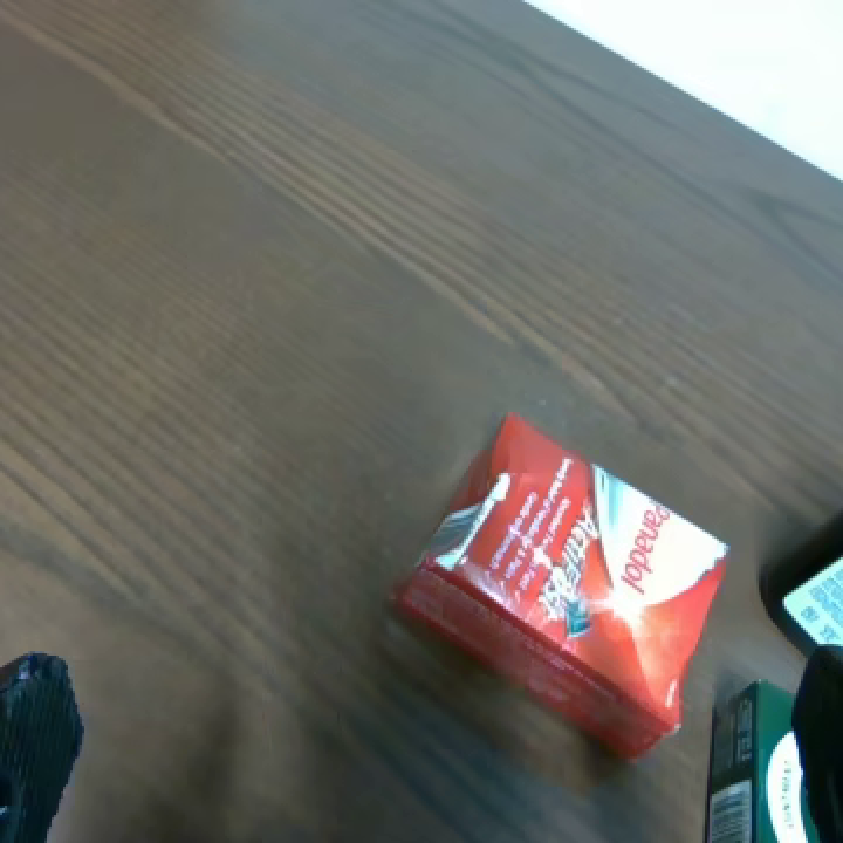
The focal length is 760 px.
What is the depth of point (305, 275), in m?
0.316
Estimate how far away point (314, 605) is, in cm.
22.8
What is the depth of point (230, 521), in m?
0.237
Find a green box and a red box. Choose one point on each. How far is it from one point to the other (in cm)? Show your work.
Green box: at (757, 806), depth ≈ 20.3 cm
Red box: at (565, 577), depth ≈ 21.9 cm
Difference in the image plane ≈ 7.7 cm
Depth difference = 21.9 - 20.3 = 1.6 cm
Total distance = √(difference in the image plane² + depth difference²) = √(7.7² + 1.6²) = 7.9 cm
